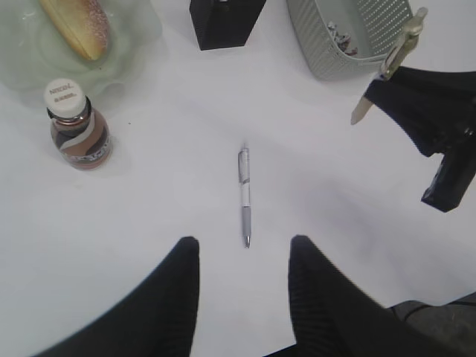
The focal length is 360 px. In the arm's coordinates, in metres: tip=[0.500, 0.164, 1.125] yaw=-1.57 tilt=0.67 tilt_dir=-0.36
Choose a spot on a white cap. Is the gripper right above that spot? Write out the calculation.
White cap: at (65, 98)
Going straight down, the gripper lands at: (164, 260)
Gap right in the picture ≈ -0.102 m
Gap up in the picture ≈ 0.135 m
Picture right, in the arm's axes = (cos(yaw), sin(yaw)) = (cos(-1.57), sin(-1.57)) = (0.001, -1.000)
Picture up, in the arm's axes = (-sin(yaw), cos(yaw)) = (1.000, 0.001)
Move = gap right × picture right + gap up × picture up = -0.102 × (0.001, -1.000) + 0.135 × (1.000, 0.001) = (0.135, 0.102) m
Goal = tip + move = (0.500, 0.164) + (0.135, 0.102) = (0.635, 0.266) m
Distance to move = √(0.135² + 0.102²) = 0.169 m
Lined up (within 0.02 m)? 0.169 ≥ 0.02, so no
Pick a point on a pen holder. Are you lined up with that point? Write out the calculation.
Pen holder: at (224, 22)
Going straight down, the gripper lands at: (164, 260)
Gap right in the picture ≈ 0.057 m
Gap up in the picture ≈ 0.306 m
Picture right, in the arm's axes = (cos(yaw), sin(yaw)) = (cos(-1.57), sin(-1.57)) = (0.001, -1.000)
Picture up, in the arm's axes = (-sin(yaw), cos(yaw)) = (1.000, 0.001)
Move = gap right × picture right + gap up × picture up = 0.057 × (0.001, -1.000) + 0.306 × (1.000, 0.001) = (0.306, -0.057) m
Goal = tip + move = (0.500, 0.164) + (0.306, -0.057) = (0.806, 0.107) m
Distance to move = √(0.306² + (-0.057)²) = 0.311 m
Lined up (within 0.02 m)? 0.311 ≥ 0.02, so no
